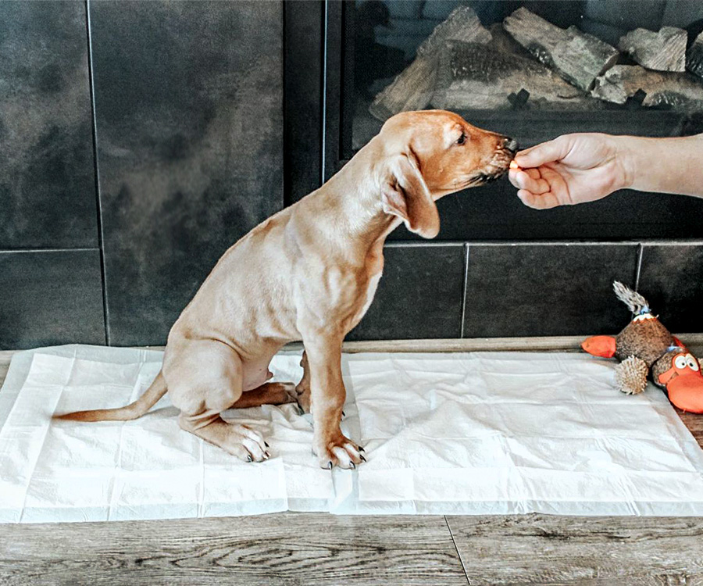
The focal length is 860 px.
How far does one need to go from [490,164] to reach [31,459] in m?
1.32

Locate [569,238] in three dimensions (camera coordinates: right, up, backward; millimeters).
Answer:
(737, 183, -2893)

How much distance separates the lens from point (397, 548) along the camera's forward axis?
186cm

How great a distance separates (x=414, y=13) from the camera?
262 cm

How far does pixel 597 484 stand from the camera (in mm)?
2084

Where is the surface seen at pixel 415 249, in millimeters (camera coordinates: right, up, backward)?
(209, 142, -2816)

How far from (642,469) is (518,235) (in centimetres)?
98

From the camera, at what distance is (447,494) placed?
2033 millimetres

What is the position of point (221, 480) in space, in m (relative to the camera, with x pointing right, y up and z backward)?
(-0.31, -0.45, -2.06)

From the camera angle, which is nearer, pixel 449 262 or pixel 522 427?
pixel 522 427

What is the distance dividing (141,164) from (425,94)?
0.90 metres

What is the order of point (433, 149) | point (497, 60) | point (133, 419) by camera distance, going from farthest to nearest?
point (497, 60)
point (133, 419)
point (433, 149)

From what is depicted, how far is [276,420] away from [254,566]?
577mm

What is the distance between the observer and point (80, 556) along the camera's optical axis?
1817 millimetres

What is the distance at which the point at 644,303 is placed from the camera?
9.16ft

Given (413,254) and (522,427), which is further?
(413,254)

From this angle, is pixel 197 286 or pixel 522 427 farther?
pixel 197 286

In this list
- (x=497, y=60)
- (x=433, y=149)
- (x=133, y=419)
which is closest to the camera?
(x=433, y=149)

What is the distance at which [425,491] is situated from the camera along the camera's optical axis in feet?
6.69

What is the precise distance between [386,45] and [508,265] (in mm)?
822

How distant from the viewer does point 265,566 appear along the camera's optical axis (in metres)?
1.81

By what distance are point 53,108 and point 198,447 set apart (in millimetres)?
1104

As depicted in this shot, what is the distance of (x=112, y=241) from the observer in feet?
8.73
